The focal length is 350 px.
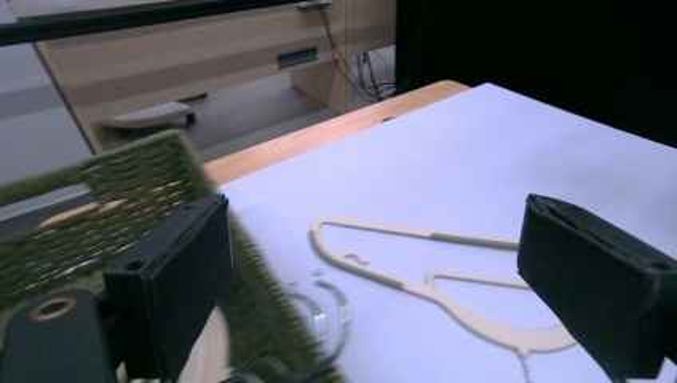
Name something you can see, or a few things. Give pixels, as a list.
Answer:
- hanger (399, 232)

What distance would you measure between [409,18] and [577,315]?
152.9 centimetres

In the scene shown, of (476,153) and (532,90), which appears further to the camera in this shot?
(532,90)

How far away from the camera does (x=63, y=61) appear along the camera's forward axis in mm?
1103

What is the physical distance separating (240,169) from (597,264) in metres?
0.497

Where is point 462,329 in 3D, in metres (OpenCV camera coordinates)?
(0.107, 0.120, 0.300)

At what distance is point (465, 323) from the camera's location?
303 mm

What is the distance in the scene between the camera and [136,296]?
5.9cm

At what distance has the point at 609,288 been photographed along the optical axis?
0.218ft

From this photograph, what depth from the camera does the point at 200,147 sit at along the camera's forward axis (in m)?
1.665

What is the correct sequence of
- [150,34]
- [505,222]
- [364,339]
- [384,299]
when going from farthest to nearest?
[150,34], [505,222], [384,299], [364,339]

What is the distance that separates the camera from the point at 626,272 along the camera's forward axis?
6.3cm

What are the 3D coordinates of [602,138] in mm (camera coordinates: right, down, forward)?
(417, -85, 543)

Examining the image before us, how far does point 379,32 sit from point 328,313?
1708mm

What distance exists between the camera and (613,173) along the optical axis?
0.472 meters

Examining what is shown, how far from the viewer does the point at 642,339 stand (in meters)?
0.062

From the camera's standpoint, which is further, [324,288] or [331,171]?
[331,171]

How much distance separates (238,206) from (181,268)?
1.223ft
